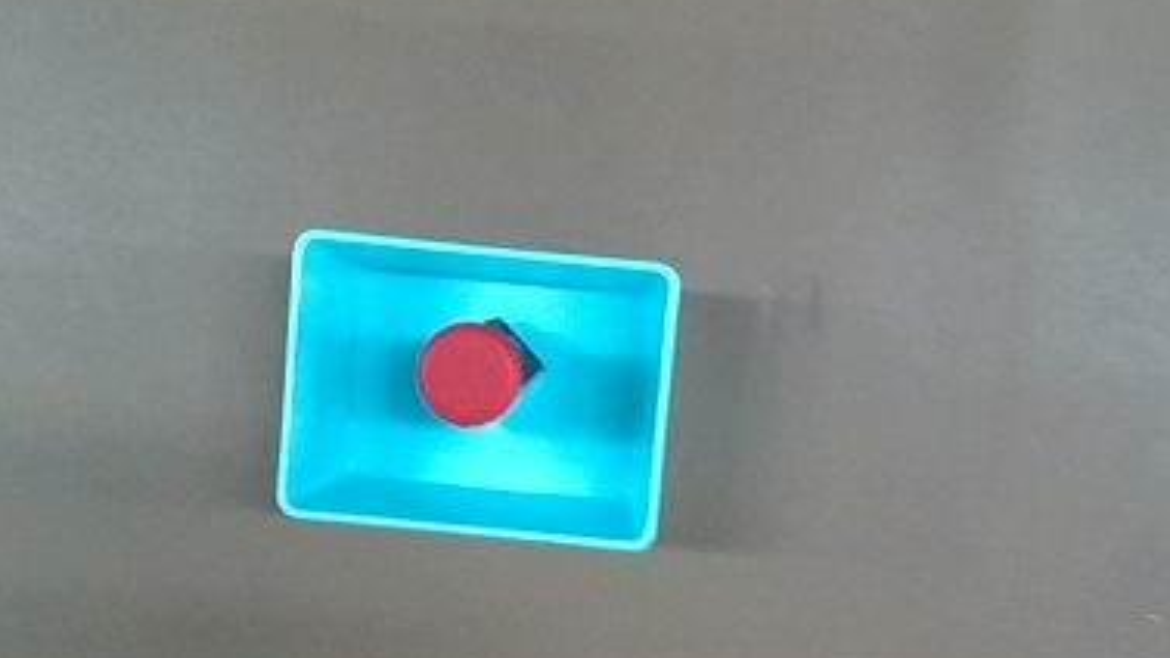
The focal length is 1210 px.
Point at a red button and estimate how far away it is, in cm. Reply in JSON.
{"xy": [470, 361], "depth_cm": 44.6}
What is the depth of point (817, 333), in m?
0.520
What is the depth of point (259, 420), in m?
0.526
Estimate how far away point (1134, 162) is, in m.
0.511
